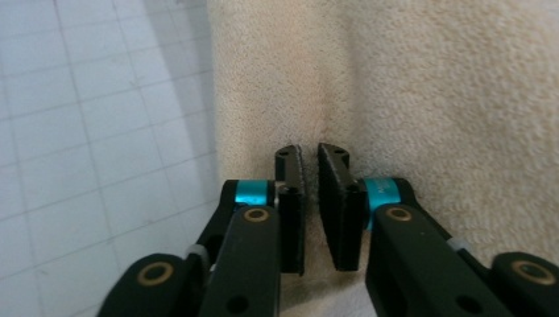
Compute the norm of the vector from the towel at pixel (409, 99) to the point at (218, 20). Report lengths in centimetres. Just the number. 7.9
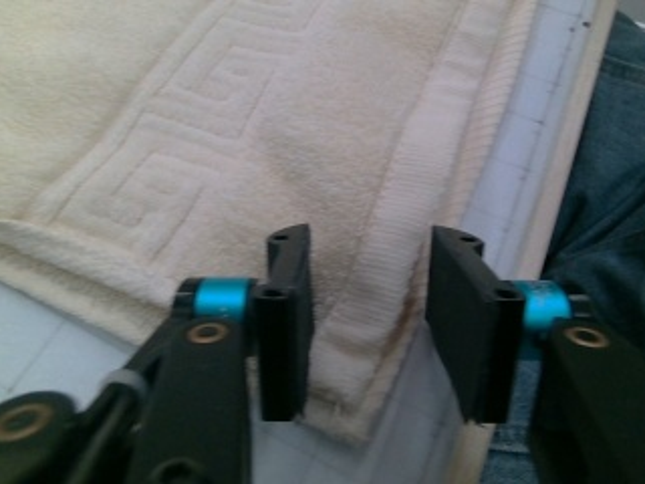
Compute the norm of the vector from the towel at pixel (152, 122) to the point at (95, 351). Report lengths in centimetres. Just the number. 7.9
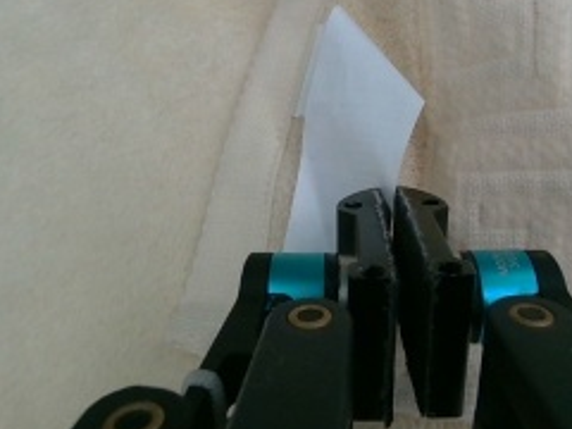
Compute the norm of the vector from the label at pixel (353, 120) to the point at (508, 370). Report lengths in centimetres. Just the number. 7.5
